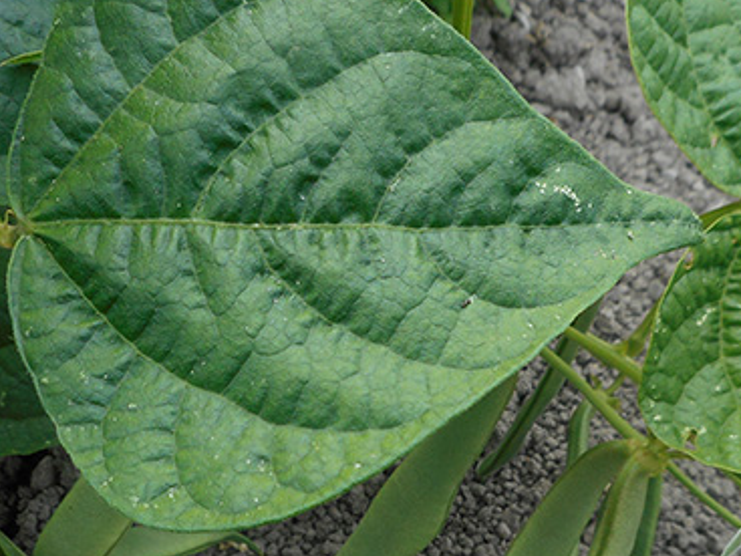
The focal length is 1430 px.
Prompt: Looking at this photo, what's the depth of the large green leaf @ [282, 222]? No need to be exact.
Response: 237 mm.

